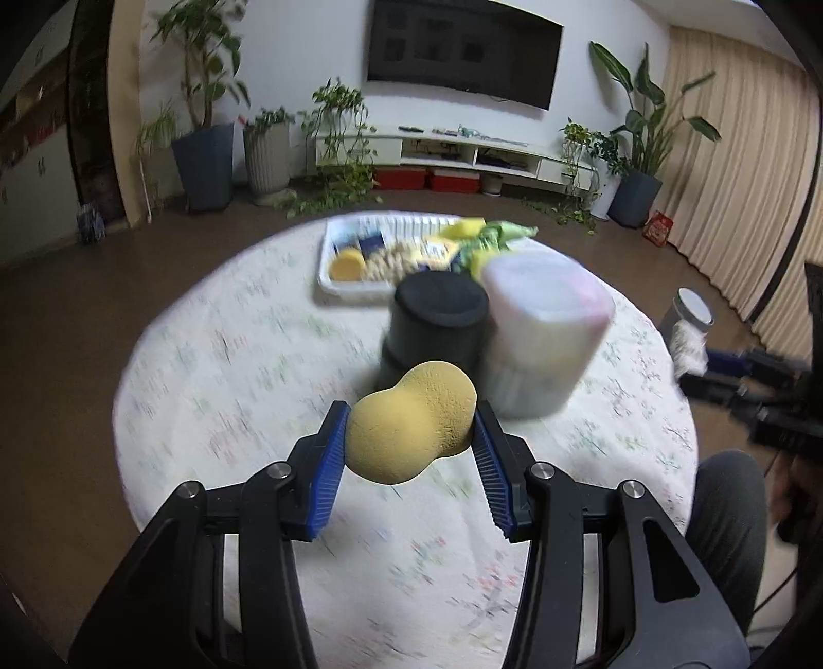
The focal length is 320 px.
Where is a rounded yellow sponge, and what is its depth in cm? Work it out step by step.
Pixel: (412, 423)
Endpoints: (390, 388), (430, 463)
Span in the image = sqrt((430 - 390)**2 + (463 - 388)**2) = 85 px
Real span ~ 3.0 cm
Depth = focal length * real span / span in the image = 320 * 3.0 / 85 = 11.3 cm
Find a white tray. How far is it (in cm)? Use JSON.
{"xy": [398, 226], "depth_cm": 49.7}
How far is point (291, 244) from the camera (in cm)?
46.1
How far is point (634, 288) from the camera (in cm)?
143.0
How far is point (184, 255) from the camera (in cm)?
126.7
